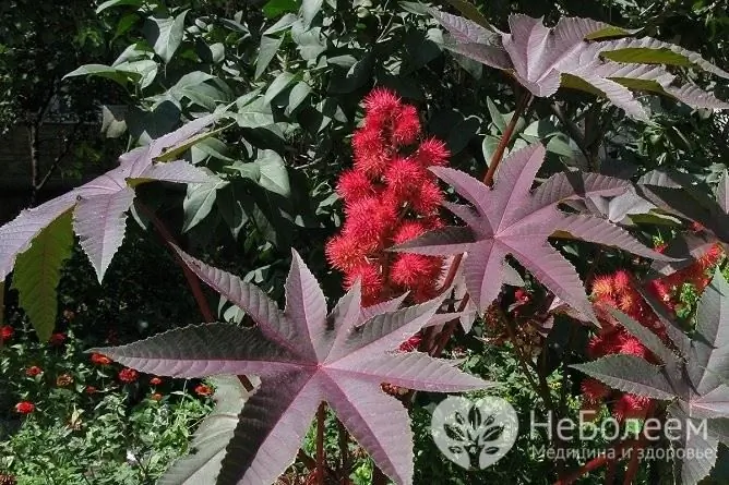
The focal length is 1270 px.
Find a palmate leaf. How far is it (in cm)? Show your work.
Location: (524, 228)
Endpoints: (393, 250), (664, 256)
Apparent size = sqrt((664 - 393)**2 + (256 - 250)**2) = 271 px
Real size ~ 28.9 cm
Distance = focal length * real size / apparent size = 1270 * 28.9 / 271 = 135.4 cm
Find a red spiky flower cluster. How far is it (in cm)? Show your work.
Location: (390, 204)
Endpoints: (383, 300), (394, 95)
Apparent size = sqrt((394 - 383)**2 + (300 - 95)**2) = 205 px
Real size ~ 23.6 cm
Distance = focal length * real size / apparent size = 1270 * 23.6 / 205 = 146.2 cm
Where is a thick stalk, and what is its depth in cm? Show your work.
Location: (488, 181)
Endpoints: (433, 355), (525, 92)
Apparent size = sqrt((525 - 433)**2 + (355 - 92)**2) = 279 px
Real size ~ 32.4 cm
Distance = focal length * real size / apparent size = 1270 * 32.4 / 279 = 147.5 cm
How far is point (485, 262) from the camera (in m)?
1.313
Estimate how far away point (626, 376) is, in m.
1.328
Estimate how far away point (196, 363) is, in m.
1.187
